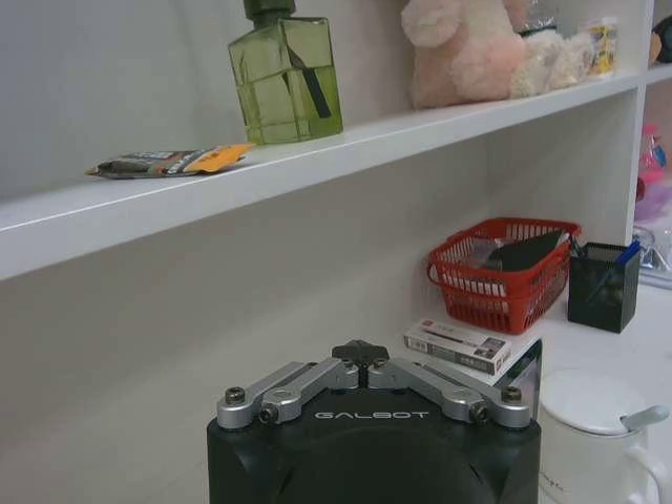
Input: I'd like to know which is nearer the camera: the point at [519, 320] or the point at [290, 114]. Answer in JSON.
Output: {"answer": "point at [290, 114]"}
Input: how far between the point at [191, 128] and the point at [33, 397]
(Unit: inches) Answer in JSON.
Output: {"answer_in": 11.3}
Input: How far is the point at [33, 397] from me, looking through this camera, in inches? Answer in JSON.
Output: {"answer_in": 14.2}
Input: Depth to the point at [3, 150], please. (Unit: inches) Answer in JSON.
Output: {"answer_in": 12.7}
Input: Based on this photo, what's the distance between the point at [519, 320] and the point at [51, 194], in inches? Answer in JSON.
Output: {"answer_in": 23.2}
